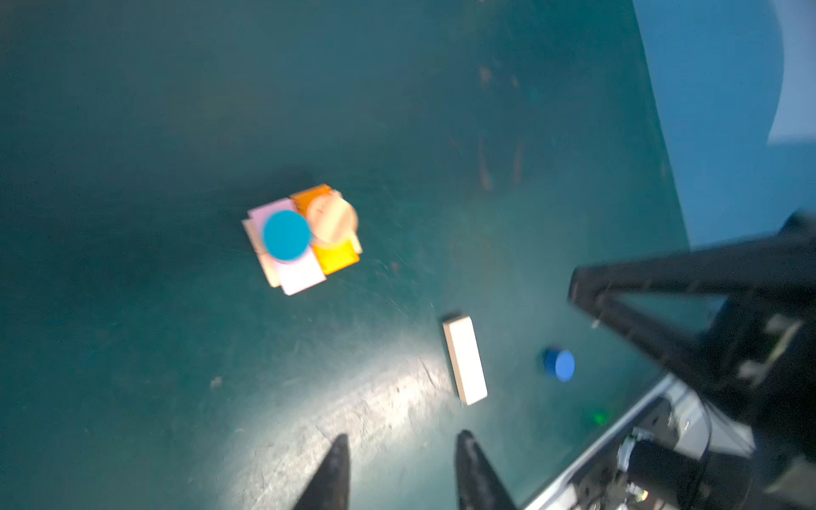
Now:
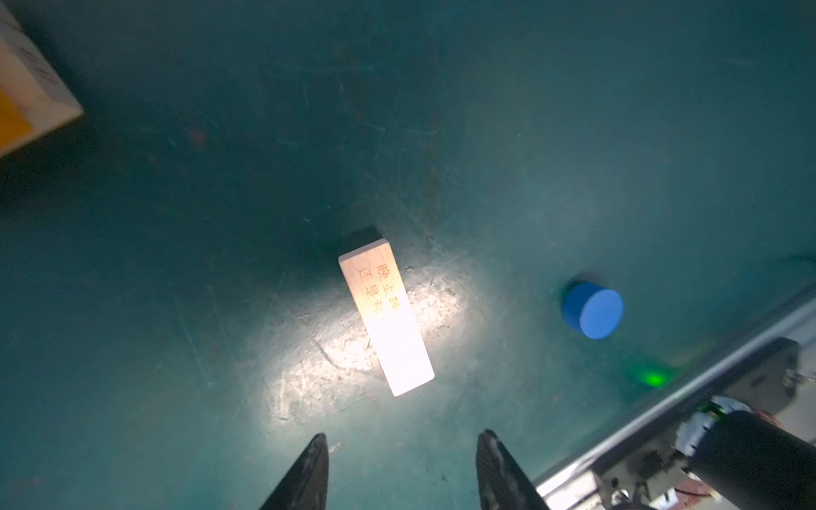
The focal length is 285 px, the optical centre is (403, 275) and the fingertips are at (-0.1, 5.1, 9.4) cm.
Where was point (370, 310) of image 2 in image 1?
[460, 351]
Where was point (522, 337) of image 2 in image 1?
[525, 379]
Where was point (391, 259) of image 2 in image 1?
[470, 326]
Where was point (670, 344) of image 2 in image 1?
[602, 393]
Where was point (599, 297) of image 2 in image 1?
[563, 355]
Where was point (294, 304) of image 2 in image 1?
[419, 346]
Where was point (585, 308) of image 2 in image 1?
[557, 361]
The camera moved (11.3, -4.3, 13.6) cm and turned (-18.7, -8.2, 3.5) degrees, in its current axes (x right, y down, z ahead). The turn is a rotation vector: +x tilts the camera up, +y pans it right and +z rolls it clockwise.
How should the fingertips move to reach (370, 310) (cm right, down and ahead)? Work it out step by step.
Match in image 1: (460, 351)
Lens distortion: small
Without the rotation = (460, 351) rotated by (18.7, 8.2, -3.5) degrees = (504, 252)
Parallax in x = 504 - 370 = 134 px
Pixels from centre = 504 - 403 = 101 px
Depth = (focal length * move right - pixels from centre * move ahead) / parallax = (285 * 11.3 - 101 * 13.6) / 134 = (3220.5 - 1373.6) / 134 = 1846.9 / 134 = 13.8 cm
Right of the camera = (x - centre x) * depth / focal length = (370 - 403) * 13.8 / 285 = -1.6 cm
Down from the camera = (y - centre y) * depth / focal length = (310 - 275) * 13.8 / 285 = 1.7 cm
From the fingertips = (right, down, depth) - fingertips = (-1.6, 1.7, 13.8) - (-0.1, 5.1, 9.4) = (-1.5, -3.4, 4.4) cm
Between the fingers? no
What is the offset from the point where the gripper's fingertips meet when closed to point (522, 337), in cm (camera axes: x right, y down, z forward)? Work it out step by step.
Match in image 1: (525, 379)
Lens distortion: small, but non-square pixels can throw off triangulation
Estimated depth ≈ 18.2 cm
Right of the camera ≈ 7.6 cm
Down from the camera ≈ 3.7 cm
From the fingertips = (right, down, depth) - fingertips = (7.6, 3.7, 18.2) - (-0.1, 5.1, 9.4) = (7.7, -1.4, 8.8) cm
Between the fingers? no
